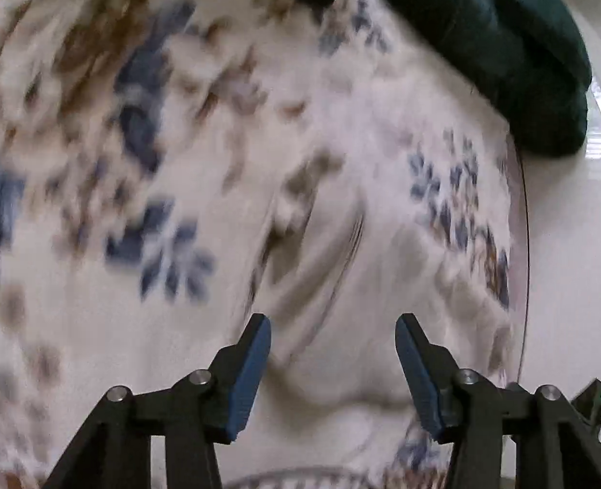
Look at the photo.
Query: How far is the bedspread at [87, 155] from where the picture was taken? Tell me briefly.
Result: Relative to the camera, the bedspread at [87, 155] sits at a depth of 14.7 cm.
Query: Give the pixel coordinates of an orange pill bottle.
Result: I don't see any orange pill bottle in this image.
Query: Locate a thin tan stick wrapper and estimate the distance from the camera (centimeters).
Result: I can't spot any thin tan stick wrapper.
